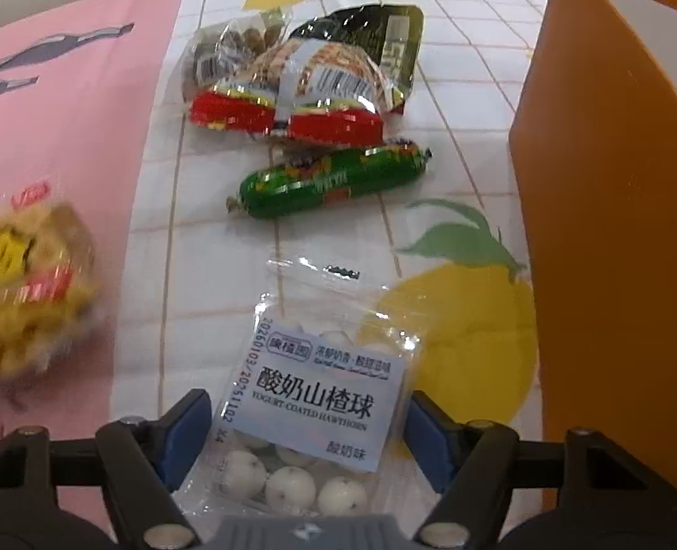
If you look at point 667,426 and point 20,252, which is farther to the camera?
point 20,252

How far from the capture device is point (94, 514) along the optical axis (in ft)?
0.416

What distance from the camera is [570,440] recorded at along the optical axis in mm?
82

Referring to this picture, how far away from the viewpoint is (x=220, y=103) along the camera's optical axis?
18.7cm

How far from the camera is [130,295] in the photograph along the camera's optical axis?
0.188 m

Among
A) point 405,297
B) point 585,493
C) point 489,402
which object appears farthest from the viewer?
point 405,297

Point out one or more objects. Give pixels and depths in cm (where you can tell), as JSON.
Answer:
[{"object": "red-ended peanut packet", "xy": [299, 91], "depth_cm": 18.4}, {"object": "yogurt hawthorn ball packet", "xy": [315, 401], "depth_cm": 13.0}, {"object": "orange box", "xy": [622, 243], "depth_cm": 11.7}, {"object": "clear nut packet", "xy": [227, 46]}, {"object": "green sausage", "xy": [330, 180], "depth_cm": 19.8}, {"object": "dark green packet", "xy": [378, 27], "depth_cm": 26.2}]

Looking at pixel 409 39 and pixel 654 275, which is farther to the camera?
pixel 409 39

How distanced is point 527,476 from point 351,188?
149mm

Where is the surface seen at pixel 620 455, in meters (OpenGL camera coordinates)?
(0.054, -0.034, -0.073)

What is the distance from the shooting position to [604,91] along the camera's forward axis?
0.127m

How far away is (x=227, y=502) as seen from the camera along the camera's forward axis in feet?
0.407

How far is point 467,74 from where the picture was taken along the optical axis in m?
0.279

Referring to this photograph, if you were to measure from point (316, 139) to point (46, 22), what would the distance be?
388 millimetres

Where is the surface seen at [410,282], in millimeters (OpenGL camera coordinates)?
(30, -3, -192)

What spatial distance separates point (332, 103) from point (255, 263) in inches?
2.91

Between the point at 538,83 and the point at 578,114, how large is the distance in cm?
5.1

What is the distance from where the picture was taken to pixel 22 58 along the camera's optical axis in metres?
0.316
